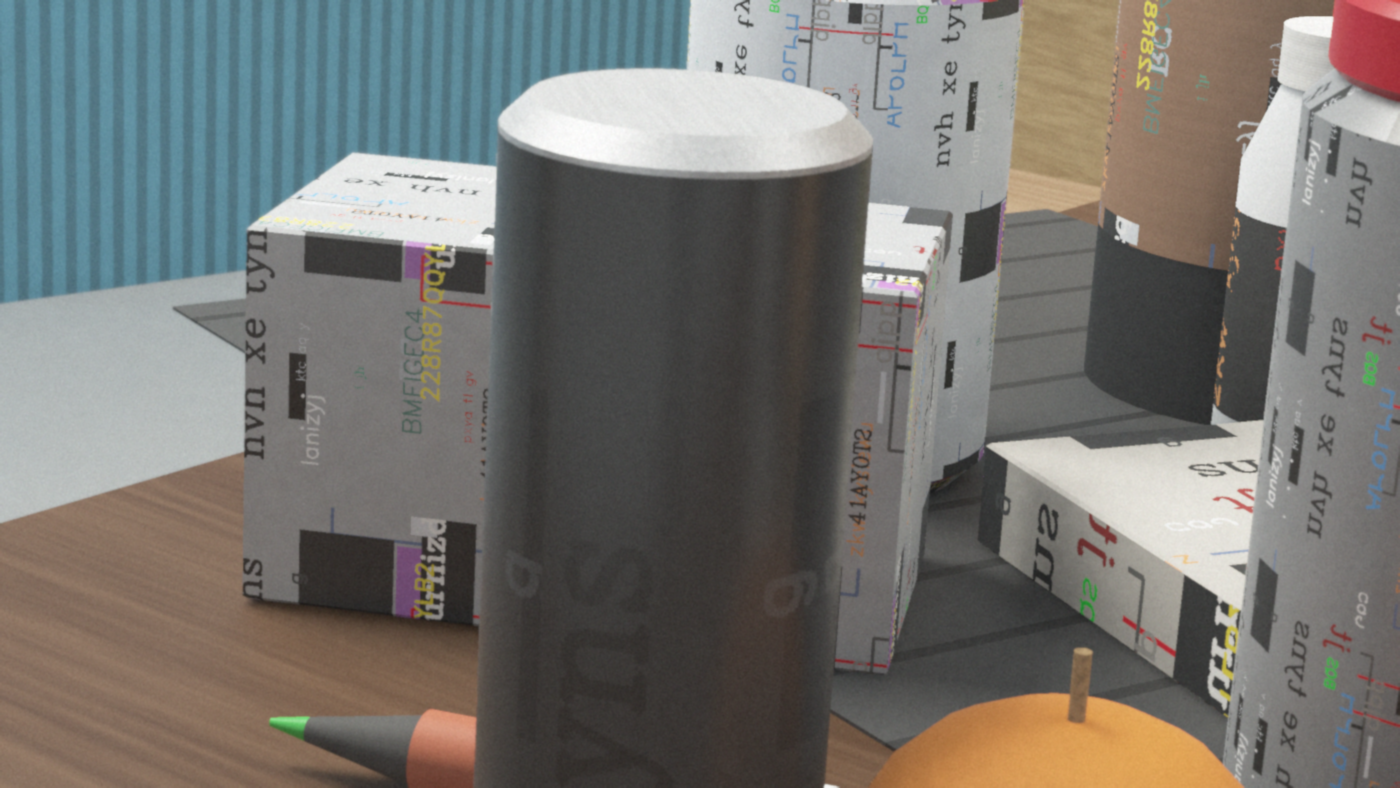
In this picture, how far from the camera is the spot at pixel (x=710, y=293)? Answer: Approximately 39.6 centimeters.
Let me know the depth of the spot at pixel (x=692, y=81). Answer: Approximately 42.8 centimeters.
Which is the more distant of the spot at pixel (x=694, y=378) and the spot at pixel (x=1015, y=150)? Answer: The spot at pixel (x=1015, y=150).
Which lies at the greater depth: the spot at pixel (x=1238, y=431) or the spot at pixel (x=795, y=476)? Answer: The spot at pixel (x=1238, y=431).
